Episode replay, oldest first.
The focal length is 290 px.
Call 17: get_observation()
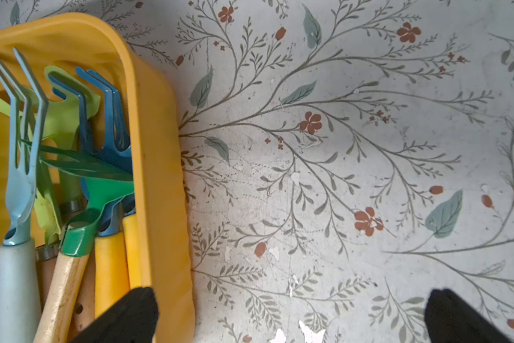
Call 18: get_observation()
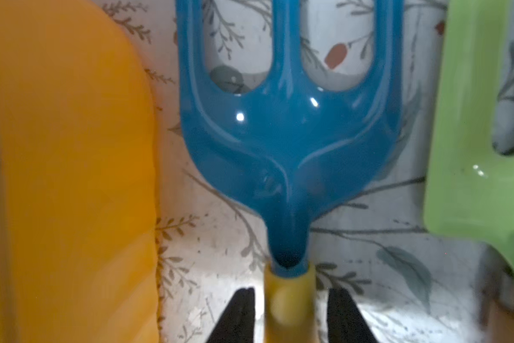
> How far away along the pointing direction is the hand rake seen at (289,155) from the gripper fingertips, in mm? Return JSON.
{"estimate_mm": 19}
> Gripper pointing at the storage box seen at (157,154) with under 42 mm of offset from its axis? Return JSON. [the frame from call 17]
{"estimate": false}
